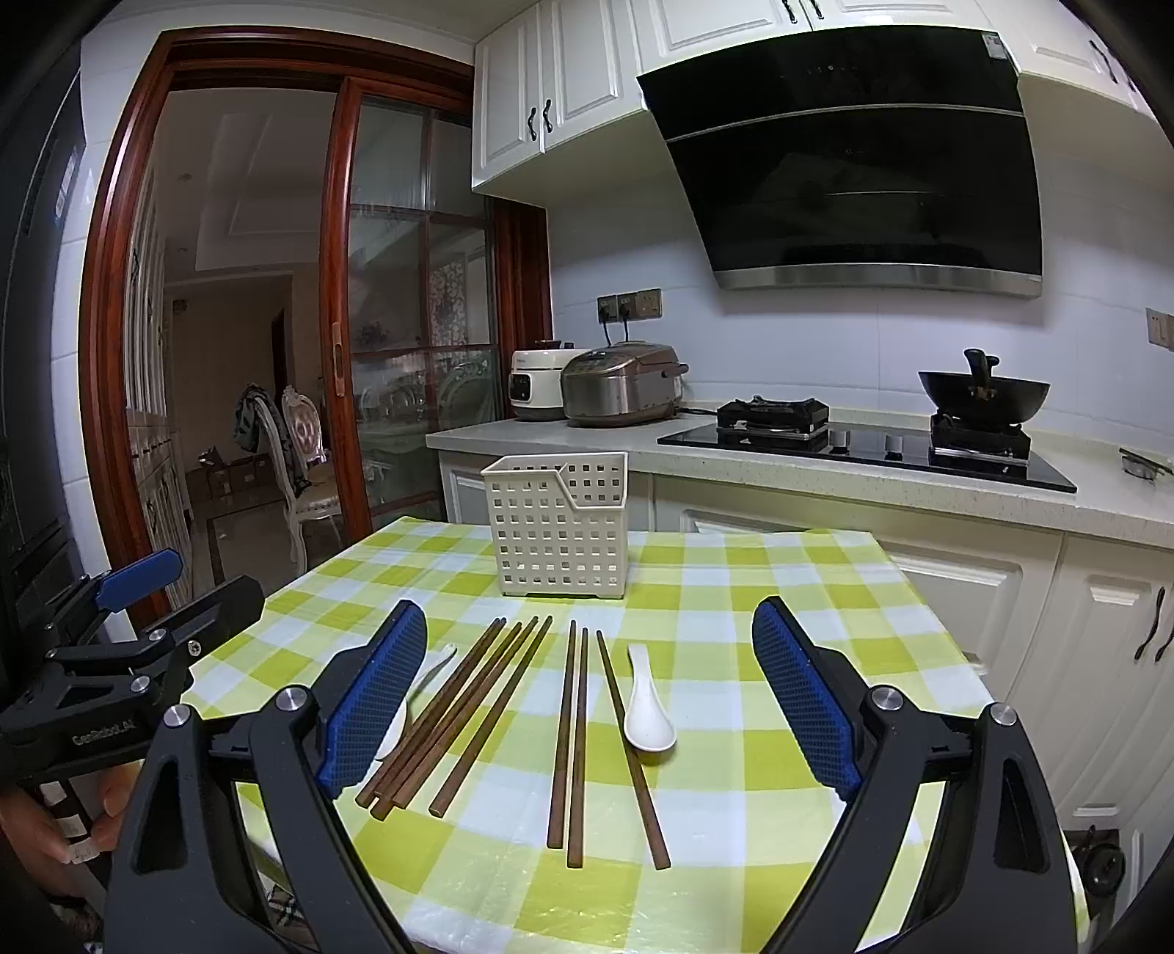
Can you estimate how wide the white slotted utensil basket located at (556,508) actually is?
0.145 m, roughly.

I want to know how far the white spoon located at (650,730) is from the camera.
About 0.275 m.

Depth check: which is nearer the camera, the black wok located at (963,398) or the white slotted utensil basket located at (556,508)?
The white slotted utensil basket, by the look of it.

